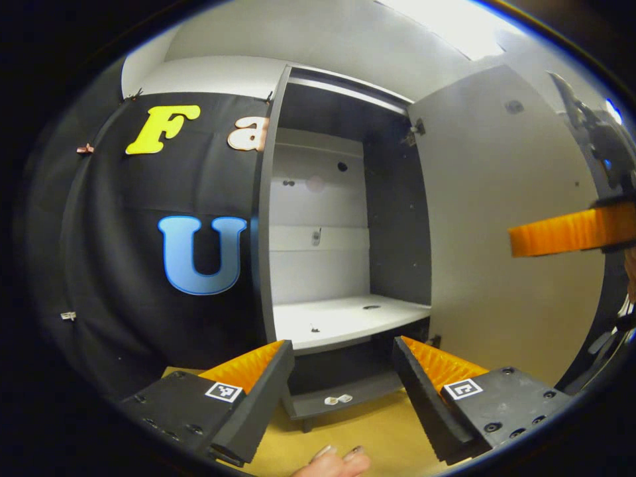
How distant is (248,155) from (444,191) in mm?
701

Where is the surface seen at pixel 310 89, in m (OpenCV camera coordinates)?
(-0.029, -0.389, 0.373)

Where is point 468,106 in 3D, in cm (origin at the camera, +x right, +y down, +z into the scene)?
(30.0, -31.9, 27.2)

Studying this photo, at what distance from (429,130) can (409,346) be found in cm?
50.4

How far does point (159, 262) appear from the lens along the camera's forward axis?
0.54 m

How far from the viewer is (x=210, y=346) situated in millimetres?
589

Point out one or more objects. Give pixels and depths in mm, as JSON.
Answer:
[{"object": "cabinet", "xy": [341, 218], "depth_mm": 655}]

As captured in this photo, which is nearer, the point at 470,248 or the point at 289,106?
the point at 470,248

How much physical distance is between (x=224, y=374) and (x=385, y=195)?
0.60 metres

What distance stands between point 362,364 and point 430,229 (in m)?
0.44

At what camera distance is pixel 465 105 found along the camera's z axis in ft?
0.91

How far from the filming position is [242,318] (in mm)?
640

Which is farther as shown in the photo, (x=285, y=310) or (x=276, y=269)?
(x=276, y=269)

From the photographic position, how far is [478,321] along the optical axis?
292 millimetres

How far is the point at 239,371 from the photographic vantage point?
0.297 feet

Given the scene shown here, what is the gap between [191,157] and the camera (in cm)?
62.8

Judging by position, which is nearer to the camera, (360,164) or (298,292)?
(298,292)

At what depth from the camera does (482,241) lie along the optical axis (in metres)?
0.30
